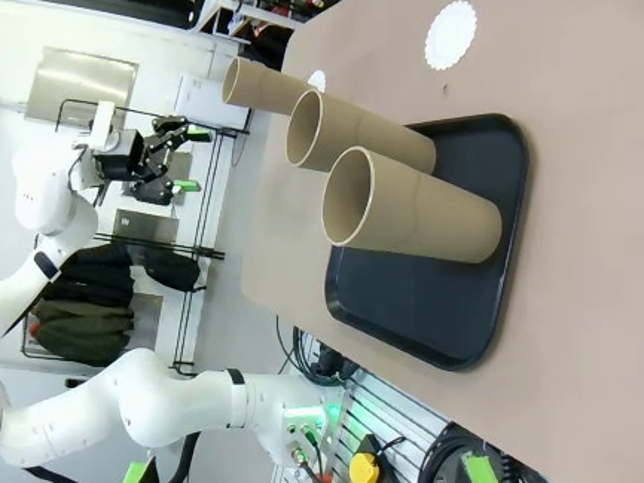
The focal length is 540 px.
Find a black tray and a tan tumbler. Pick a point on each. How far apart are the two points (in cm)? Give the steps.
Black tray: pixel (432, 308), depth ~ 57.4 cm
Tan tumbler: pixel (385, 207), depth ~ 41.7 cm
Difference in the image plane ~ 11.0 cm
Depth difference = 57.4 - 41.7 = 15.7 cm
Distance = sqrt(difference in the image plane**2 + depth difference**2) = sqrt(11.0**2 + 15.7**2) = 19.2 cm
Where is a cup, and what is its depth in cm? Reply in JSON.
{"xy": [253, 85], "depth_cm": 84.6}
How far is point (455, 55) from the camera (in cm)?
56.6
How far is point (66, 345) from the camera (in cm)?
382.8
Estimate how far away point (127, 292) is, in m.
3.907
